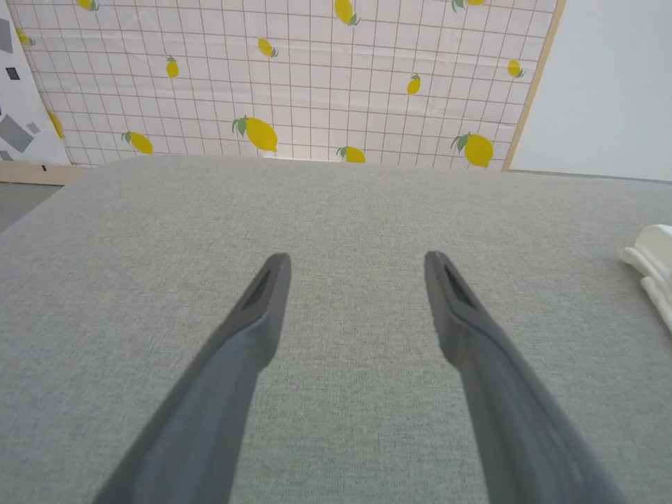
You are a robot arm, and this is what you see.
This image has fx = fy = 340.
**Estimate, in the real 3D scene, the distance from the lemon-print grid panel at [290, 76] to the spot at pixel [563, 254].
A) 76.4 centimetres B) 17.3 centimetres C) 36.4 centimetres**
A

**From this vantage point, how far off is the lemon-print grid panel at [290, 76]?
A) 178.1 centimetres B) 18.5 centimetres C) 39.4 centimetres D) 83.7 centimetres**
D

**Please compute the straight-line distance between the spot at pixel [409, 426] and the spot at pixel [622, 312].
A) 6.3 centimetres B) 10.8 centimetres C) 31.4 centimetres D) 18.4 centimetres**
D

